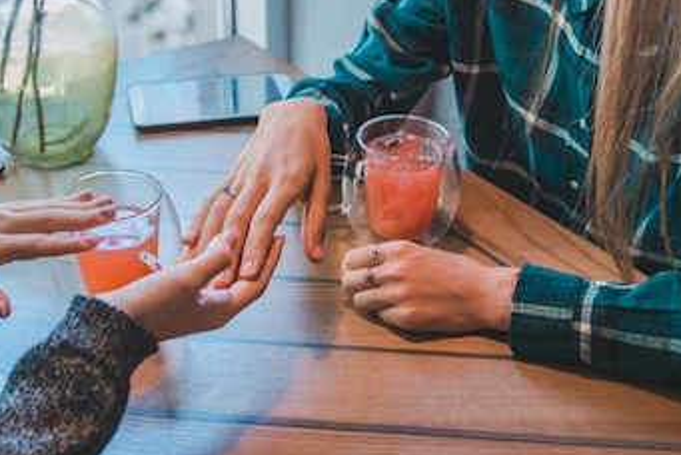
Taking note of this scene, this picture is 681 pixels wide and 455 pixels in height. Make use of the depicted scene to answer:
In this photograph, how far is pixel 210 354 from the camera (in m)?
0.88

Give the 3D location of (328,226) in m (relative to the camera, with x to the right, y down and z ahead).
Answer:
(-0.01, 0.00, 1.09)

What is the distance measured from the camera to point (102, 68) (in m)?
1.16

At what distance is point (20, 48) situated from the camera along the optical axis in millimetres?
1112

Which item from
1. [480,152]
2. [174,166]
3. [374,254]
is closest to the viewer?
[374,254]

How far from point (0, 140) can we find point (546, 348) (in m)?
0.68

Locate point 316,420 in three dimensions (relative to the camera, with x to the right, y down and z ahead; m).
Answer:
(-0.02, 0.15, 0.81)

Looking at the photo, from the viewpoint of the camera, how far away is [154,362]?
869 millimetres

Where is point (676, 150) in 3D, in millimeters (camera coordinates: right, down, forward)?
(347, -80, 1032)

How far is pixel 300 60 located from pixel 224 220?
115 centimetres

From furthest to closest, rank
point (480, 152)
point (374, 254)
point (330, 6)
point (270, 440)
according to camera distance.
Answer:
point (330, 6) → point (480, 152) → point (374, 254) → point (270, 440)

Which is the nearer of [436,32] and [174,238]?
[174,238]

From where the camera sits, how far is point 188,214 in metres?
1.08

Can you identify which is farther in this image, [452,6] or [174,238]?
[452,6]

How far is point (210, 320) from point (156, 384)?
2.7 inches

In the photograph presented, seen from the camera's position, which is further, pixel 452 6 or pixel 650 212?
pixel 452 6

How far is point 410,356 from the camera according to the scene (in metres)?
0.89

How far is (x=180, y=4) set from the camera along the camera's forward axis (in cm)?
221

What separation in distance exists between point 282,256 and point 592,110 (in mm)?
412

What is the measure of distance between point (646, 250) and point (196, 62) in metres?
0.70

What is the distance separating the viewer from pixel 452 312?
907mm

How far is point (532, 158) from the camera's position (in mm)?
1307

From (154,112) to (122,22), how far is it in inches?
37.1
